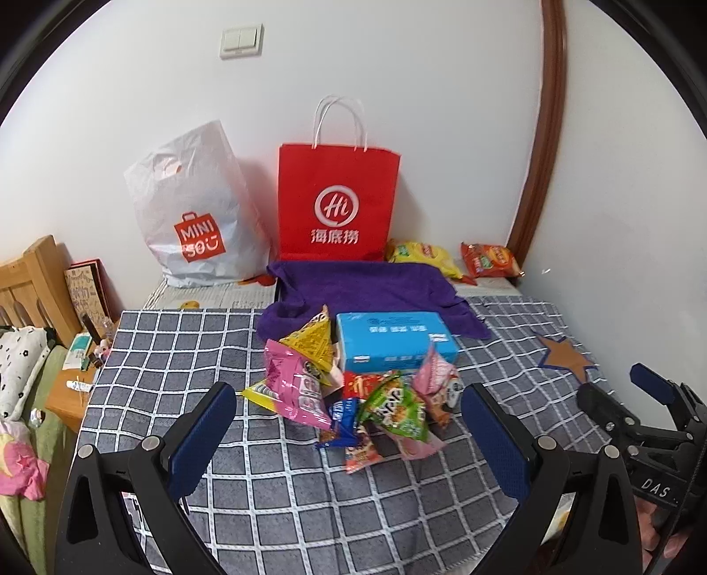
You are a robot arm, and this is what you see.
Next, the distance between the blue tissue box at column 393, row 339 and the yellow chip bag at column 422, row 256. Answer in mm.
about 347 mm
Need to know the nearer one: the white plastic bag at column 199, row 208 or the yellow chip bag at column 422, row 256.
the white plastic bag
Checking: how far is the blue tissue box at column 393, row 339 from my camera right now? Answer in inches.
about 13.5 in
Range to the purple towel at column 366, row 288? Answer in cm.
about 54.7 cm
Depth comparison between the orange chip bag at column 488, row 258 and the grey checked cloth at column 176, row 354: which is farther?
the orange chip bag
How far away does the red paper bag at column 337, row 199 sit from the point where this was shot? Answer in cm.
about 49.8 cm
